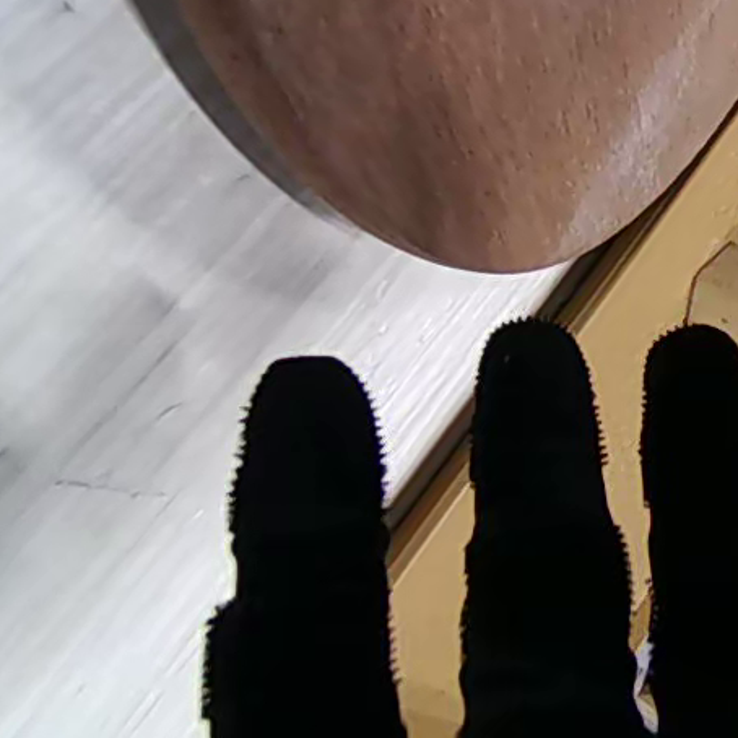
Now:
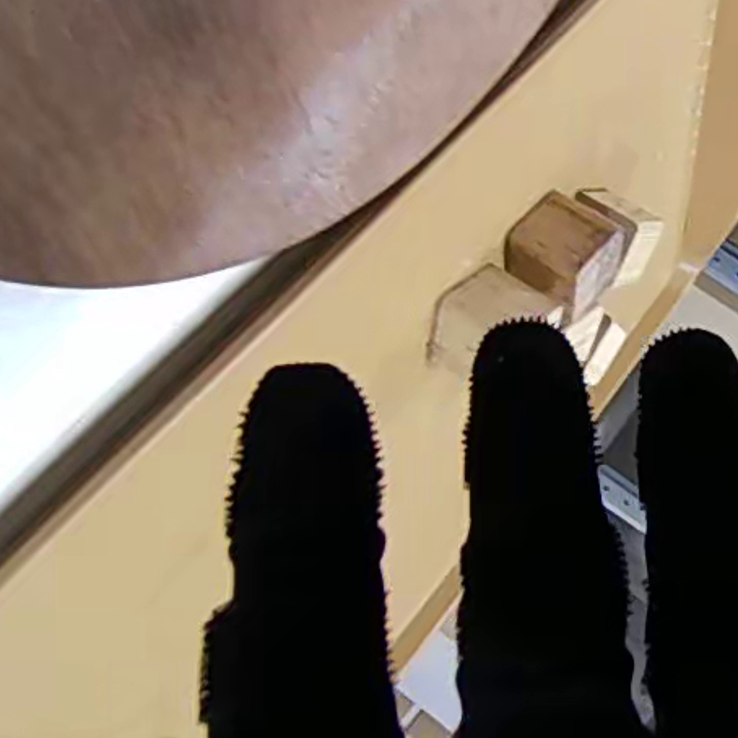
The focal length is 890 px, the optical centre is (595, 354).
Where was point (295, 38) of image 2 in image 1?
[641, 45]
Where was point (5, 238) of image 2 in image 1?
[469, 232]
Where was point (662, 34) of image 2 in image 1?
out of view
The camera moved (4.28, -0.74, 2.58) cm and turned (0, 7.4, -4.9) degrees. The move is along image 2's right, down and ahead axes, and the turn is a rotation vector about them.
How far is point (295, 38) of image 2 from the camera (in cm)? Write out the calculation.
Same point in image 1: (641, 45)
Lens distortion: small
Without the rotation = (641, 45) rotated by (0, -7.4, 4.9) degrees = (552, 45)
Disparity in x = 552 − 295 = 257 px
Pixels from centre = 552 − 595 = -43 px
Depth = (focal length × move right − pixels from centre × move ahead) ÷ disparity = (890 × 4.28 − (-43) × 2.58) ÷ 257 = (3809.2 − (-110.94)) ÷ 257 = 3920.14 ÷ 257 = 15.3 cm
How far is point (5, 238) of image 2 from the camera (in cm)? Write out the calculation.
Same point in image 1: (469, 232)
Lens distortion: small
Without the rotation = (469, 232) rotated by (0, -7.4, 4.9) degrees = (360, 213)
Disparity in x = 360 − 5 = 355 px
Pixels from centre = 360 − 595 = -235 px
Depth = (focal length × move right − pixels from centre × move ahead) ÷ disparity = (890 × 4.28 − (-235) × 2.58) ÷ 355 = (3809.2 − (-606.3)) ÷ 355 = 4415.5 ÷ 355 = 12.4 cm
